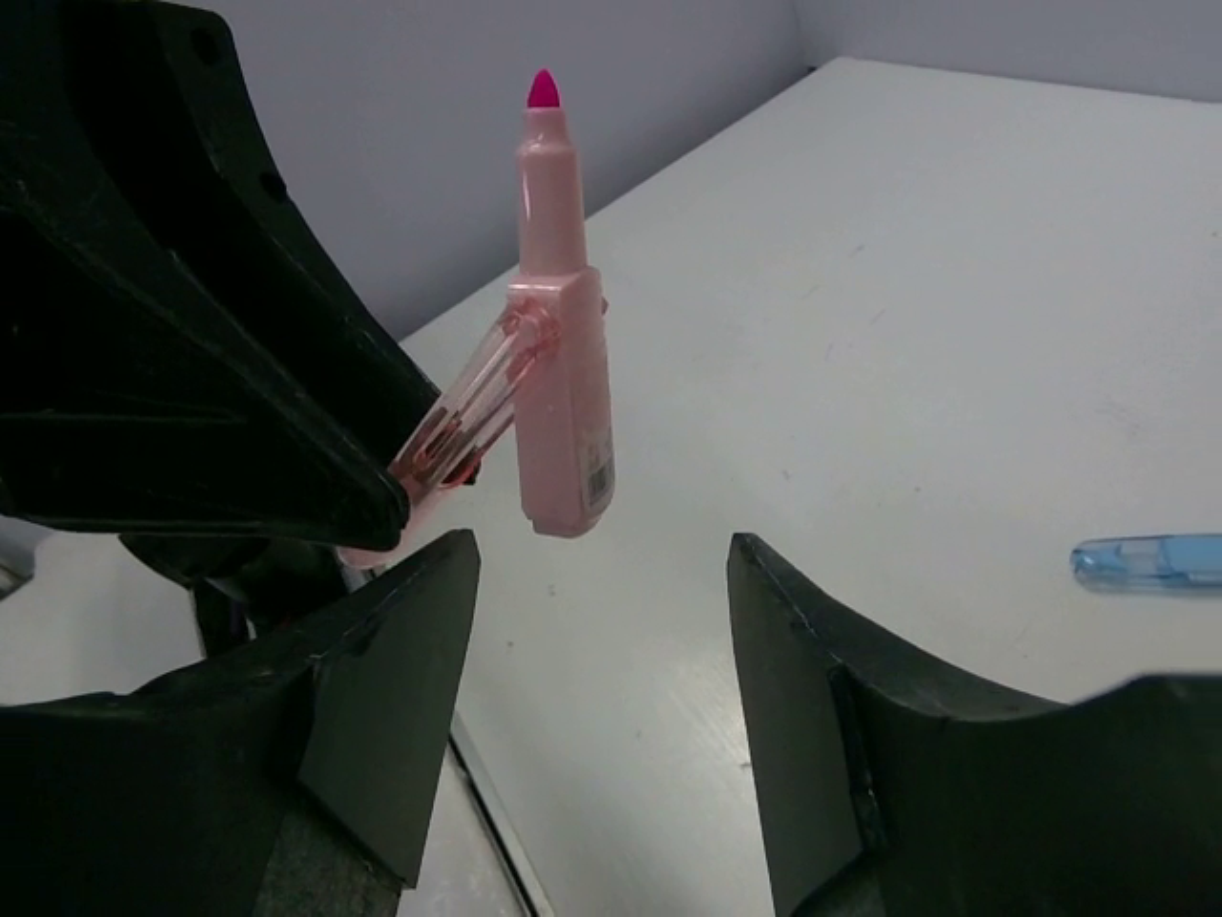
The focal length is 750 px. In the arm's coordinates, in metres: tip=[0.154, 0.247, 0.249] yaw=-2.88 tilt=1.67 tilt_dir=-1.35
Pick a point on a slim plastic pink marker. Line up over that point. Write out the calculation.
Slim plastic pink marker: at (537, 373)
Where the gripper would land: (598, 549)
Offset right in the image ≈ 0.004 m
Offset up in the image ≈ 0.007 m
Image right, in the arm's axes = (cos(yaw), sin(yaw)) = (cos(-2.88), sin(-2.88)) = (-0.966, -0.259)
Image up, in the arm's axes = (-sin(yaw), cos(yaw)) = (0.259, -0.966)
Move = offset right * image right + offset up * image up = 0.004 * (-0.966, -0.259) + 0.007 * (0.259, -0.966) = (-0.002, -0.008) m
Target = tip + move = (0.154, 0.247) + (-0.002, -0.008) = (0.152, 0.239) m
Distance to move = sqrt((-0.002)^2 + (-0.008)^2) = 0.008 m
Lined up before the move (within 0.02 m)? 0.008 < 0.02, so yes
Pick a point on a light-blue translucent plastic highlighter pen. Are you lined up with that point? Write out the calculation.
Light-blue translucent plastic highlighter pen: at (1156, 562)
Where the gripper would land: (598, 549)
Offset right in the image ≈ 0.175 m
Offset up in the image ≈ 0.115 m
Image right, in the arm's axes = (cos(yaw), sin(yaw)) = (cos(-2.88), sin(-2.88)) = (-0.966, -0.259)
Image up, in the arm's axes = (-sin(yaw), cos(yaw)) = (0.259, -0.966)
Move = offset right * image right + offset up * image up = 0.175 * (-0.966, -0.259) + 0.115 * (0.259, -0.966) = (-0.139, -0.156) m
Target = tip + move = (0.154, 0.247) + (-0.139, -0.156) = (0.015, 0.091) m
Distance to move = sqrt((-0.139)^2 + (-0.156)^2) = 0.209 m
Lined up (within 0.02 m)? 0.209 >= 0.02, so no
